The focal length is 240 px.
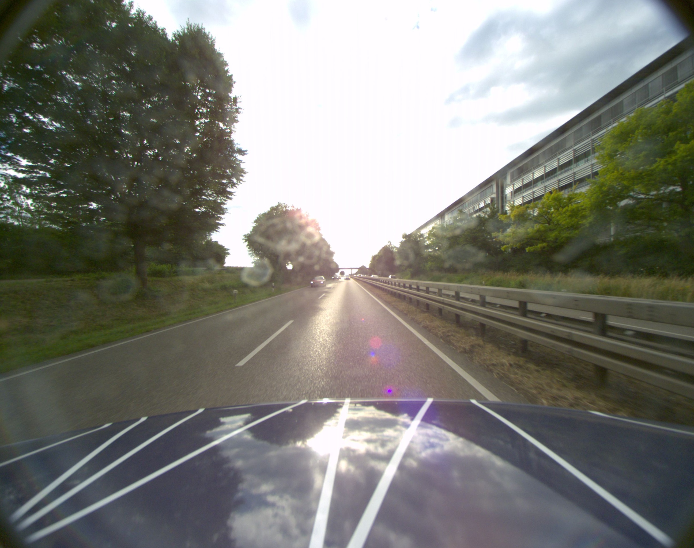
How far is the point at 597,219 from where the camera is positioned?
58.5ft

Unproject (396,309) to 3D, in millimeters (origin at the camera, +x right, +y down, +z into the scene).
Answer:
(2118, 1465, 10801)

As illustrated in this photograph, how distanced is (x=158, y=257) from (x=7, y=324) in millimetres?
16997

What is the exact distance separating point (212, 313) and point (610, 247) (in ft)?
102

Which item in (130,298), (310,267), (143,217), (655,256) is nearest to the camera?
(143,217)

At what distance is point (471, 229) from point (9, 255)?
1844 inches

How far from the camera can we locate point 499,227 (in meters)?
35.5

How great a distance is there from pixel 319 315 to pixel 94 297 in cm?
967

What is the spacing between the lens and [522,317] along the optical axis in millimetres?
9138

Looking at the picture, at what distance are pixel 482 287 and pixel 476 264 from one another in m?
17.2

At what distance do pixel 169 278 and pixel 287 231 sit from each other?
17.1 metres

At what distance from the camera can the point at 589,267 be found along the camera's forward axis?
71.2 ft

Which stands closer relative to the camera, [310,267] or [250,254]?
[250,254]

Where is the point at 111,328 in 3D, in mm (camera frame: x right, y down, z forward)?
(-8728, 1908, 8972)

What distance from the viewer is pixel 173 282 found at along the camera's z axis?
15912mm

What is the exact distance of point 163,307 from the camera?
1246 centimetres

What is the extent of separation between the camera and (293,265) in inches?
1980

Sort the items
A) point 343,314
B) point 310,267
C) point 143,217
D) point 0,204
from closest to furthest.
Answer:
1. point 343,314
2. point 143,217
3. point 0,204
4. point 310,267

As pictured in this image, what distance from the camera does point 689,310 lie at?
35.9ft

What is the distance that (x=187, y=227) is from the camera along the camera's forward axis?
12.1 m

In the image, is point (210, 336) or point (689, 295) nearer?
point (210, 336)

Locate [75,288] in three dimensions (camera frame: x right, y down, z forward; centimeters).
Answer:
(-1152, 51, 1028)

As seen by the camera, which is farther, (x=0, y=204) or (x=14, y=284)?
(x=0, y=204)
